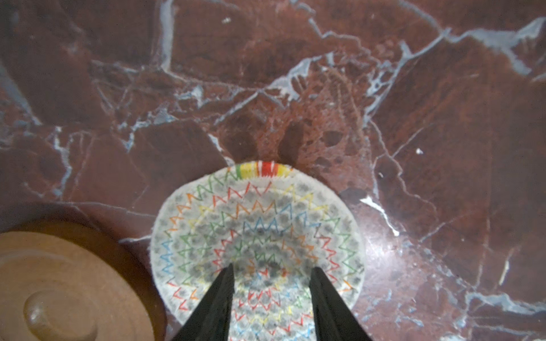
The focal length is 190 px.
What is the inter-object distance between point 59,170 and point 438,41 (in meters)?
0.178

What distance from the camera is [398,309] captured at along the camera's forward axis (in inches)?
4.12

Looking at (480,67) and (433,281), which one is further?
(433,281)

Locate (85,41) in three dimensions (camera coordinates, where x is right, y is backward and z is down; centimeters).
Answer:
(-7.8, -8.0, -5.0)

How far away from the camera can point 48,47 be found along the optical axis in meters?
0.081

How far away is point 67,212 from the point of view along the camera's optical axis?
99 millimetres

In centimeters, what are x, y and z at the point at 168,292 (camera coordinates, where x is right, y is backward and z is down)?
(-5.4, -9.9, 5.9)

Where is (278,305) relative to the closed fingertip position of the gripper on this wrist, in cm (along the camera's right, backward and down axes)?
(0.4, -0.6, 1.5)

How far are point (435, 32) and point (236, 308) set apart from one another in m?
0.148

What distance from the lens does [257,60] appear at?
8.0 centimetres

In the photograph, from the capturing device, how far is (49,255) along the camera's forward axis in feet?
0.305

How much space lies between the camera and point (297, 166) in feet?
0.294

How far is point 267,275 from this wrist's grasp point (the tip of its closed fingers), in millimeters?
3

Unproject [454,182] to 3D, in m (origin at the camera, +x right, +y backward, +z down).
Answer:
(0.084, -0.088, 0.005)

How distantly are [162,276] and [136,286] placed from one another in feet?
0.048

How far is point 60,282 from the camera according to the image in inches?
3.87

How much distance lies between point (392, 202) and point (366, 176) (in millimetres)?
18

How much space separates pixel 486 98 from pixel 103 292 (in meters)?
0.196

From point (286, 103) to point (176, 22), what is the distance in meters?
0.054

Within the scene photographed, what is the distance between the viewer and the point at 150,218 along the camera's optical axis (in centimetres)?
9.8

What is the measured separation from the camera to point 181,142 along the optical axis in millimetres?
89

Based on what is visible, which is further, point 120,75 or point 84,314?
point 84,314

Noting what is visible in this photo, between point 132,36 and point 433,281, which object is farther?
point 433,281

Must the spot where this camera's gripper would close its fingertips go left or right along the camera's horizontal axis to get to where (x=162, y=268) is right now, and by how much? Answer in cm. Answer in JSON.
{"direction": "left", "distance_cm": 5.4}

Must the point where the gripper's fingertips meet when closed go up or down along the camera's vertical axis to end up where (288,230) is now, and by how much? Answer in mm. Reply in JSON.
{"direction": "up", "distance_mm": 24}
